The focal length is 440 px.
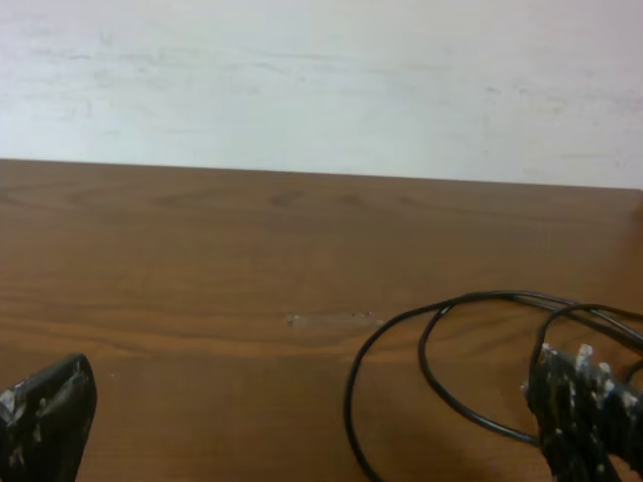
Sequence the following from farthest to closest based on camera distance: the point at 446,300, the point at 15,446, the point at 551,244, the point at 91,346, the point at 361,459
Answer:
the point at 551,244, the point at 446,300, the point at 91,346, the point at 361,459, the point at 15,446

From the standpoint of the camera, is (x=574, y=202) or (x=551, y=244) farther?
(x=574, y=202)

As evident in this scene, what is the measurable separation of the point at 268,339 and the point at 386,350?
3.62 inches

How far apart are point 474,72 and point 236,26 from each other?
31.0 cm

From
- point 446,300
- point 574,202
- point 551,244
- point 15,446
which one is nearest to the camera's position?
point 15,446

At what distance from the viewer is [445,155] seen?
627 mm

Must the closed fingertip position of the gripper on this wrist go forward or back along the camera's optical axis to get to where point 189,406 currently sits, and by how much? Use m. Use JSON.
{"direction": "forward", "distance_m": 0.184}

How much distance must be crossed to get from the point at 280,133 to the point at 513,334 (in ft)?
1.257

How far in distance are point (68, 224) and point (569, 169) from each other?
67.4cm

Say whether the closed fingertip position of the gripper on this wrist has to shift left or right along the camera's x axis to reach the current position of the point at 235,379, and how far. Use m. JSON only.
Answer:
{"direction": "left", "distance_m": 0.057}

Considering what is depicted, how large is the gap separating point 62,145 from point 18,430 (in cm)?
61.2

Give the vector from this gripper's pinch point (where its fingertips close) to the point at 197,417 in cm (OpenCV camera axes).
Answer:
(-7.5, 7.8, 17.9)

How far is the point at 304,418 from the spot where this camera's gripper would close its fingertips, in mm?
203

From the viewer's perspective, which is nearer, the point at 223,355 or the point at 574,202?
the point at 223,355

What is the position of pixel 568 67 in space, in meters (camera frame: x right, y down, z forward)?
(0.324, -0.228, 0.578)

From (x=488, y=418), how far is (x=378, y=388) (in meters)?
0.074

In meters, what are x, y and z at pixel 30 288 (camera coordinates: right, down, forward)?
(-0.250, 0.041, 0.360)

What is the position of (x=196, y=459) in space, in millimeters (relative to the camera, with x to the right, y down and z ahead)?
(-73, 128, 250)

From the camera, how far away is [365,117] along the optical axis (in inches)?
23.20

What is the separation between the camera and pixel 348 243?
0.470 metres

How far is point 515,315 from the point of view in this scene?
0.390 meters

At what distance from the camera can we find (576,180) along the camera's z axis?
66.3 cm

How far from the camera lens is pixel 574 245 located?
1.670 feet

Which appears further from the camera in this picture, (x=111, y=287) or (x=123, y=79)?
(x=123, y=79)

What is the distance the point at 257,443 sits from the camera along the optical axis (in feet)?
0.861

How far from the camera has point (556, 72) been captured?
0.581 m

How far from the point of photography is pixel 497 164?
64.0cm
